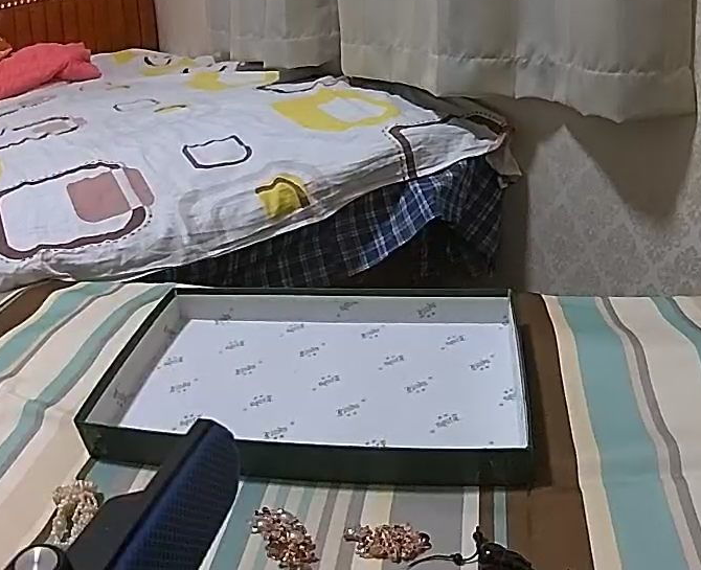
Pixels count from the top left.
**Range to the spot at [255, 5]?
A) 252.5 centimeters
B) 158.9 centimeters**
B

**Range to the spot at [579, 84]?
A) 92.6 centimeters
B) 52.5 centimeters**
A

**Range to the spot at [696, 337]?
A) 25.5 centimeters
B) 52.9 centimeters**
B

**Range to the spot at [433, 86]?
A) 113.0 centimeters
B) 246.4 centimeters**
A

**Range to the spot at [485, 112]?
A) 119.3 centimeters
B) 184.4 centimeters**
A

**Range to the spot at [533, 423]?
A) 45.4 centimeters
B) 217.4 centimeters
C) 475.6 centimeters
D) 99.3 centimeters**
A

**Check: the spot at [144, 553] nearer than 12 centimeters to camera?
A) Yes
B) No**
A

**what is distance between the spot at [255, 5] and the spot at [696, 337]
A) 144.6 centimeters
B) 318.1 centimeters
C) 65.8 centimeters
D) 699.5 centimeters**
A

